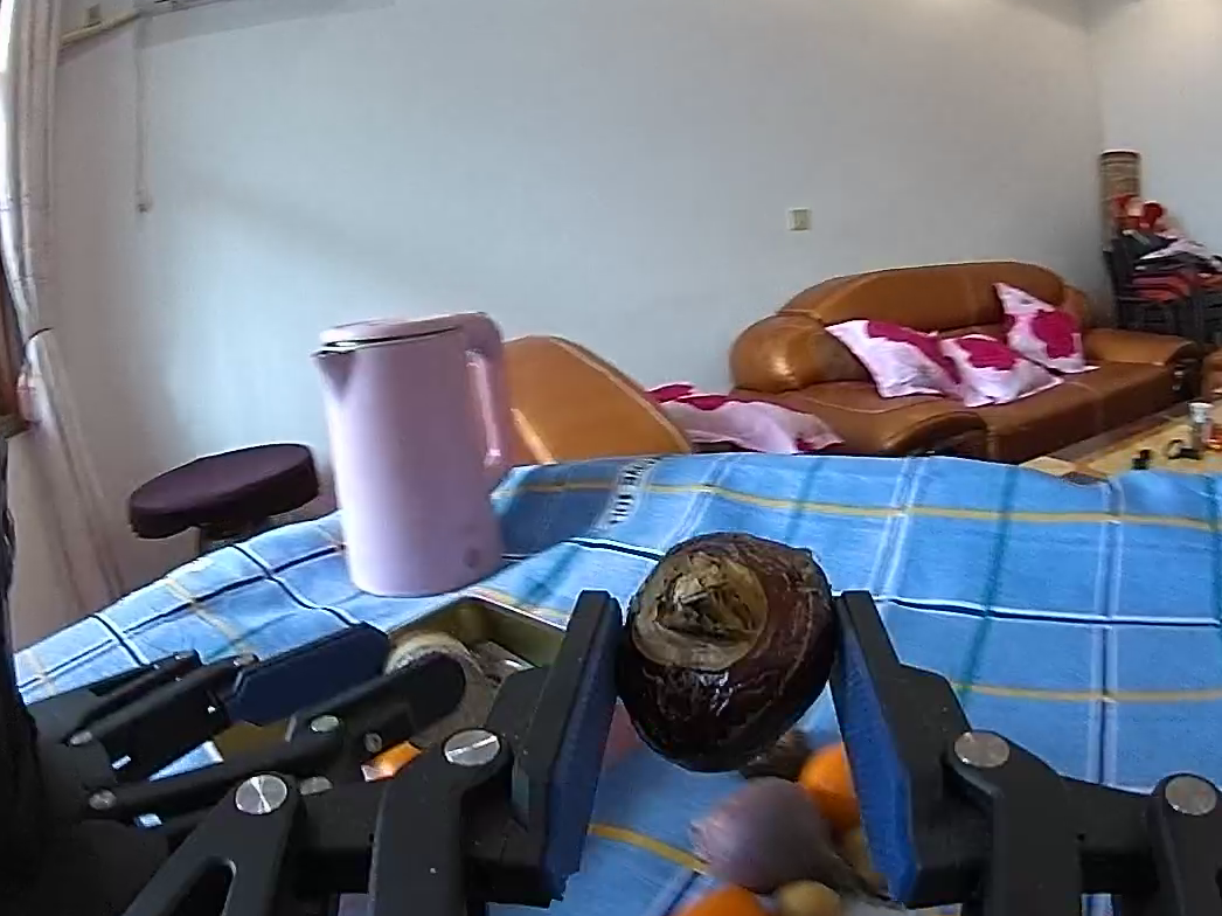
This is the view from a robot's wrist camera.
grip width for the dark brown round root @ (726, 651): 1.2 inches
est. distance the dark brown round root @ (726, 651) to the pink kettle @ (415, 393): 18.5 inches
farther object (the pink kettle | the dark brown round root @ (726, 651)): the pink kettle
